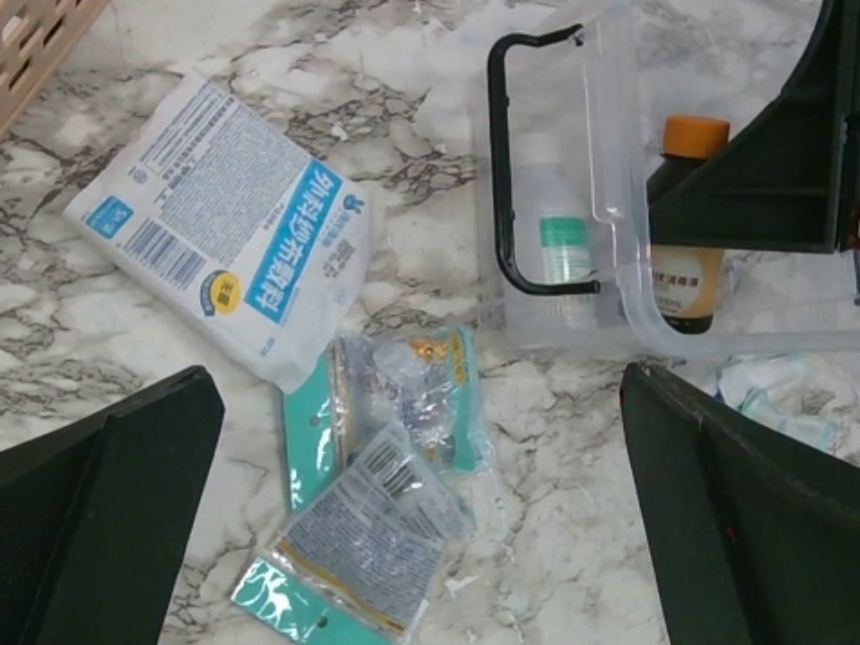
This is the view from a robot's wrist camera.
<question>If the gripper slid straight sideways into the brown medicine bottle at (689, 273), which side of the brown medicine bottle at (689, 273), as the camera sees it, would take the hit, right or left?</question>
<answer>left</answer>
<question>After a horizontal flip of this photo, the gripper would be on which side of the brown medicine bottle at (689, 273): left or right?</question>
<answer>right</answer>
